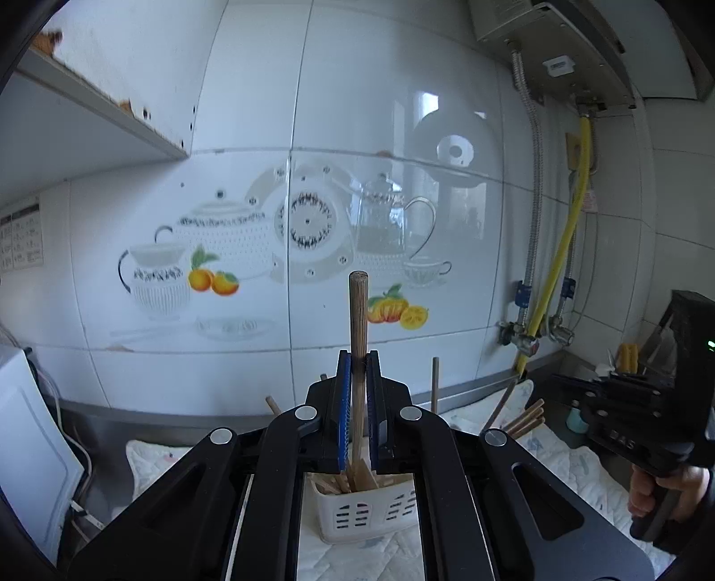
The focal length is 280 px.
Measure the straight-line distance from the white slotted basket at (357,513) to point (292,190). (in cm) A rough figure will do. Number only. 38
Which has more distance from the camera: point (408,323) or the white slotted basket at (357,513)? point (408,323)
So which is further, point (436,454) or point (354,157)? point (354,157)
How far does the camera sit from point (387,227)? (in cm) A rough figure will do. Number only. 35
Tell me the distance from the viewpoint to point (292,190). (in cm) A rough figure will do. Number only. 30
